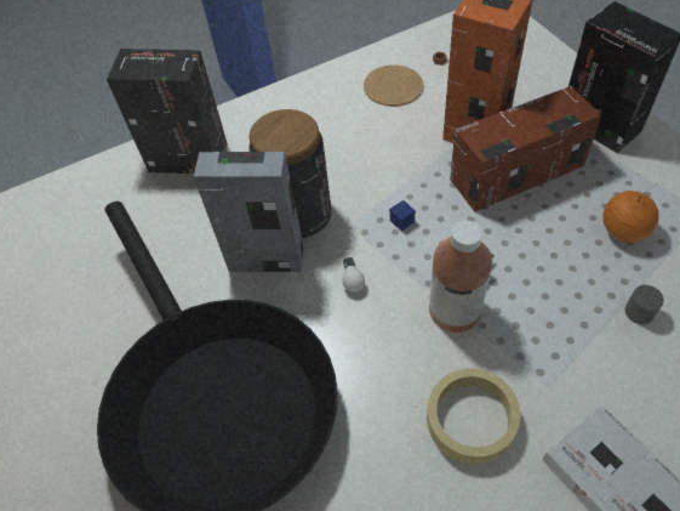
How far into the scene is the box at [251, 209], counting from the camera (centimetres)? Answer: around 70.5 cm
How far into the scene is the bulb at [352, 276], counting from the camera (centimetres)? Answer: around 75.8 cm
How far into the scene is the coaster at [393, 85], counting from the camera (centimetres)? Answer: around 98.2 cm
